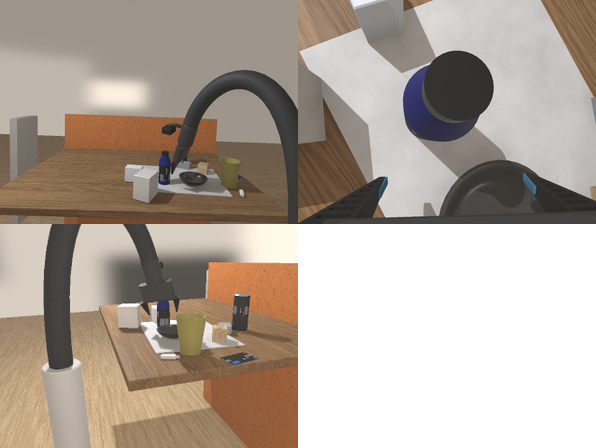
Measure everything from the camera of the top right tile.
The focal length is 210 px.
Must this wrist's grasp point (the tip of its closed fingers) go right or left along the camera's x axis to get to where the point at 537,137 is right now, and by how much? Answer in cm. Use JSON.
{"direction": "right", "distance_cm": 9.8}

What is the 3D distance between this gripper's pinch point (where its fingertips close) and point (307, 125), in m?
0.122

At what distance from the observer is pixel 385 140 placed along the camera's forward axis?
205mm

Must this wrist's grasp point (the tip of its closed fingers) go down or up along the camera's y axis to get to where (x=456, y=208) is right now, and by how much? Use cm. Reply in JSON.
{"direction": "down", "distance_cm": 4.8}

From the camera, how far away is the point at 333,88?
0.660ft

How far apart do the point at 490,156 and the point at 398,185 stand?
9.9 cm

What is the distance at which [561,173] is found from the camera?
23.6 cm

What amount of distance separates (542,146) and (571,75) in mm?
97

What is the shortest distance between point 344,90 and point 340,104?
14mm

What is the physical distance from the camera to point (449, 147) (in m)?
0.216

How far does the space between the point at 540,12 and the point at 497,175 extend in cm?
20.5

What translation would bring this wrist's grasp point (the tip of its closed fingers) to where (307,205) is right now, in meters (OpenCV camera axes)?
(-0.133, 0.038, 0.043)

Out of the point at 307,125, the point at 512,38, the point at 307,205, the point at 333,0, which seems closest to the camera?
the point at 307,125

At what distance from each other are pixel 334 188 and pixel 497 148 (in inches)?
6.53

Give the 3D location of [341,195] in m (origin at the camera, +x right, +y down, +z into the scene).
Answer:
(-0.099, 0.078, 0.194)

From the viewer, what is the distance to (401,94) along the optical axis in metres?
0.213

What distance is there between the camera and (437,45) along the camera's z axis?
227 mm

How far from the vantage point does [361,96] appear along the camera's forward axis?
0.205 metres

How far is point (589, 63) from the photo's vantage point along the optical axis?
0.265m

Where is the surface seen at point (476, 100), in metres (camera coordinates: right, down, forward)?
(0.012, -0.005, 0.087)

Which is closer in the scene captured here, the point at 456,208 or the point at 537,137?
the point at 456,208

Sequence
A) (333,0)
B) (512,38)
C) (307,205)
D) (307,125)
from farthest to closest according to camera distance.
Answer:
(512,38) → (333,0) → (307,205) → (307,125)

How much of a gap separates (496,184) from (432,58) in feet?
0.490

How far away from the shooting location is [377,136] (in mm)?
204

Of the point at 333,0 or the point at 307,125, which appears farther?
the point at 333,0

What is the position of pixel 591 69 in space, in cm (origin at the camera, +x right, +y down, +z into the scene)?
(18.4, -5.4, 26.4)
